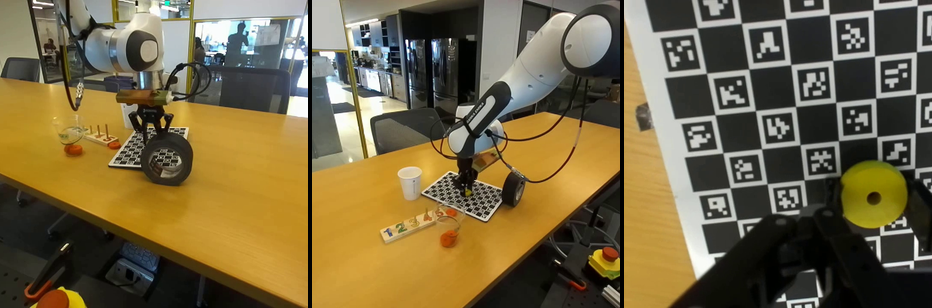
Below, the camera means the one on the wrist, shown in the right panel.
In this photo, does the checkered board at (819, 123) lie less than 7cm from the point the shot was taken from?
No.
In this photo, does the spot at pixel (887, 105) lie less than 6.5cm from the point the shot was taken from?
No.
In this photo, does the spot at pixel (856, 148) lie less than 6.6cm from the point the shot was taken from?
No.
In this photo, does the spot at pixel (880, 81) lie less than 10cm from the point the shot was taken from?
No.
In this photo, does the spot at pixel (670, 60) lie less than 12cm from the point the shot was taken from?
No.
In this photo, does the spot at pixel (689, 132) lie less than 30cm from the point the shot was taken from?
Yes.
